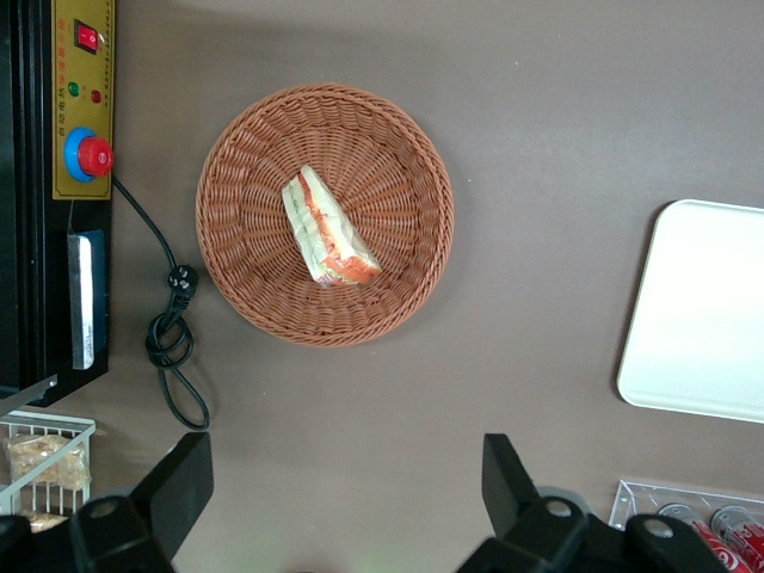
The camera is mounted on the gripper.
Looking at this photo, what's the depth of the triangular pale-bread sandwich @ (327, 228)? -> 47.3 cm.
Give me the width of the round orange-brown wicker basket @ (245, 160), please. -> 29.0 cm wide.
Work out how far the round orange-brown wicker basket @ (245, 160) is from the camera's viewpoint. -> Close to 54.1 cm.
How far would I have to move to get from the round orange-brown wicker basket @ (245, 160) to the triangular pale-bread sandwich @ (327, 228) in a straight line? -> I'd say 15.4 cm.
